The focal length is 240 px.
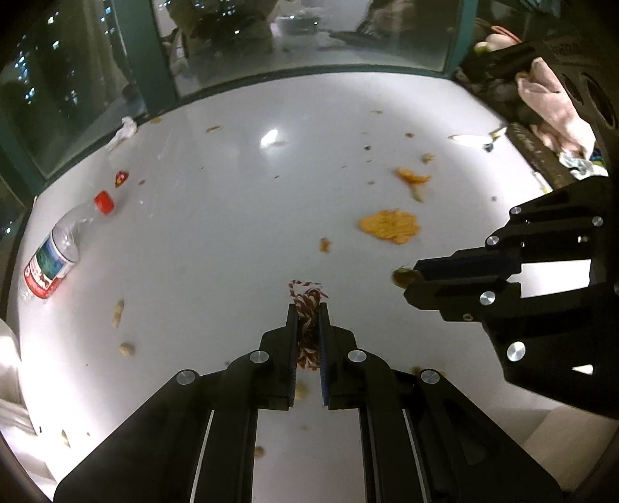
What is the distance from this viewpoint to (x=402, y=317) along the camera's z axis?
181 millimetres

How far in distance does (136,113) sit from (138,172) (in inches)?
9.14

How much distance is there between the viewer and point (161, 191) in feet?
0.850

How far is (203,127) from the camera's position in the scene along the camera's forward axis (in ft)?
1.080

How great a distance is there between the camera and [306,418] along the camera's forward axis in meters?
0.144

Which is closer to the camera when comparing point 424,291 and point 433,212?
point 424,291

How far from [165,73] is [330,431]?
0.600 m

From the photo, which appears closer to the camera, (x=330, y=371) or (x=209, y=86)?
(x=330, y=371)

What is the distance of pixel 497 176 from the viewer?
27.3cm

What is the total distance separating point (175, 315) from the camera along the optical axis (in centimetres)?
18.3

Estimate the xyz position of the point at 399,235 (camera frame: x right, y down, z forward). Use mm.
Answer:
(89, -17, 219)

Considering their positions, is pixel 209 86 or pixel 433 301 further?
pixel 209 86

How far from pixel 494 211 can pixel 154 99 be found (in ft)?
2.081

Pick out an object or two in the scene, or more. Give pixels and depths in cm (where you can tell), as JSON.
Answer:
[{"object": "plastic bottle", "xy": [54, 255]}, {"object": "red-and-white twisted string", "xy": [308, 337]}, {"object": "white worktop", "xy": [217, 217], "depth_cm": 23.5}]

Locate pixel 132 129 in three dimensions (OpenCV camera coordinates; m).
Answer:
(-0.363, -0.255, 0.345)

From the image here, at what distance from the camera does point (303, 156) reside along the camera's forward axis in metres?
0.278

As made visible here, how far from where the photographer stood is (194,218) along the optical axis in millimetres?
235

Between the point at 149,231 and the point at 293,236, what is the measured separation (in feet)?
0.553
